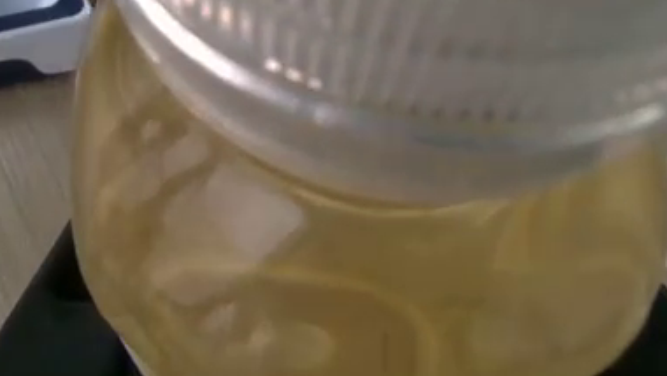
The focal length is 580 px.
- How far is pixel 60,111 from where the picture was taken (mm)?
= 379
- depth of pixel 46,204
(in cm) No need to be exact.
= 35
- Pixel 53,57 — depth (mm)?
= 359
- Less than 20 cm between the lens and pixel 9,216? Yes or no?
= no
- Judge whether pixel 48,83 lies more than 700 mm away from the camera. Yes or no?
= no
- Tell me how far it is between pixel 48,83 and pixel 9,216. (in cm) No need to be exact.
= 10
